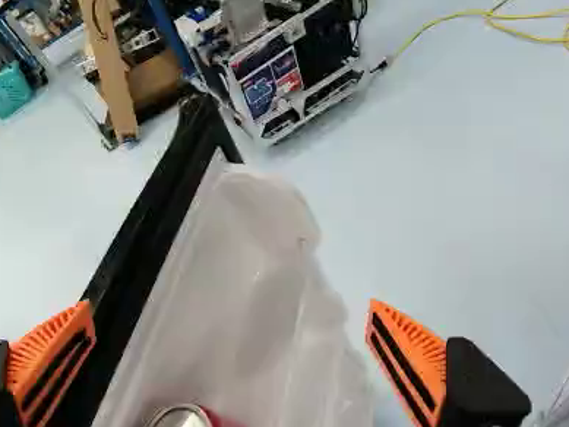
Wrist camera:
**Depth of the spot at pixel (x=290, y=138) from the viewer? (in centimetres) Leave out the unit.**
160.0

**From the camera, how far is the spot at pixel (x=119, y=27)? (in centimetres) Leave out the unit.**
220.7

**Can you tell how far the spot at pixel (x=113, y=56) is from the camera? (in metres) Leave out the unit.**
1.755

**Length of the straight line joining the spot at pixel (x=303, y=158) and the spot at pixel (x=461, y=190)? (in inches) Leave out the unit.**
22.7

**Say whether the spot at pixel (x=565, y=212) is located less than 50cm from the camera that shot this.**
No

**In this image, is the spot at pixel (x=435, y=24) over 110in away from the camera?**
No

